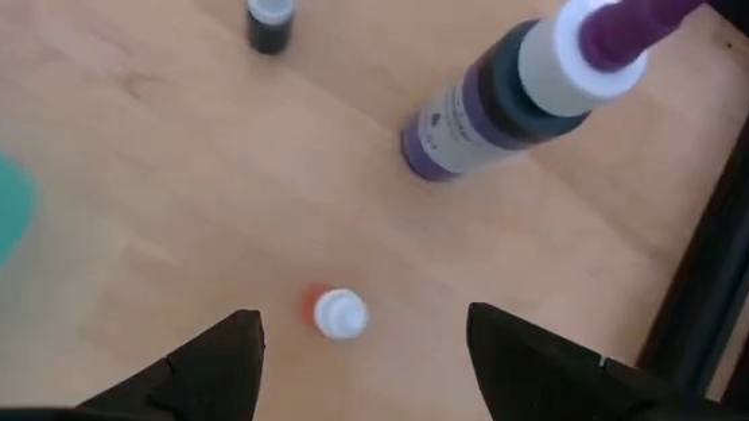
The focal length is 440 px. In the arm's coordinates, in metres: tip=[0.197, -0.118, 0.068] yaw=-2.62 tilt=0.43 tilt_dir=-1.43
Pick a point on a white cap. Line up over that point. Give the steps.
White cap: pixel (337, 313)
Spot straight below the gripper: (323, 300)
Gap right in the image ≈ 0.004 m
Gap up in the image ≈ -0.005 m
Image right, in the arm's axes = (cos(yaw), sin(yaw)) = (cos(-2.62), sin(-2.62)) = (-0.867, -0.498)
Image up, in the arm's axes = (-sin(yaw), cos(yaw)) = (0.498, -0.867)
Move = gap right * image right + gap up * image up = 0.004 * (-0.867, -0.498) + (-0.005) * (0.498, -0.867) = (-0.006, 0.002) m
Target = tip + move = (0.197, -0.118) + (-0.006, 0.002) = (0.191, -0.116) m
Distance to move = sqrt((-0.006)^2 + 0.002^2) = 0.006 m
Lined up before the move (within 0.02 m)? 0.006 < 0.02, so yes
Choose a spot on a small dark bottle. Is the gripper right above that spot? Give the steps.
Small dark bottle: pixel (271, 24)
Spot straight below the gripper: (323, 300)
Gap right in the image ≈ -0.021 m
Gap up in the image ≈ 0.106 m
Image right, in the arm's axes = (cos(yaw), sin(yaw)) = (cos(-2.62), sin(-2.62)) = (-0.867, -0.498)
Image up, in the arm's axes = (-sin(yaw), cos(yaw)) = (0.498, -0.867)
Move = gap right * image right + gap up * image up = -0.021 * (-0.867, -0.498) + 0.106 * (0.498, -0.867) = (0.071, -0.081) m
Target = tip + move = (0.197, -0.118) + (0.071, -0.081) = (0.268, -0.199) m
Distance to move = sqrt(0.071^2 + (-0.081)^2) = 0.108 m
Lined up (within 0.02 m)? 0.108 >= 0.02, so no
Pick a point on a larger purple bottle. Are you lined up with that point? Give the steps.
Larger purple bottle: pixel (526, 88)
Spot straight below the gripper: (323, 300)
Gap right in the image ≈ 0.043 m
Gap up in the image ≈ 0.061 m
Image right, in the arm's axes = (cos(yaw), sin(yaw)) = (cos(-2.62), sin(-2.62)) = (-0.867, -0.498)
Image up, in the arm's axes = (-sin(yaw), cos(yaw)) = (0.498, -0.867)
Move = gap right * image right + gap up * image up = 0.043 * (-0.867, -0.498) + 0.061 * (0.498, -0.867) = (-0.007, -0.074) m
Target = tip + move = (0.197, -0.118) + (-0.007, -0.074) = (0.190, -0.192) m
Distance to move = sqrt((-0.007)^2 + (-0.074)^2) = 0.074 m
Lined up (within 0.02 m)? 0.074 >= 0.02, so no
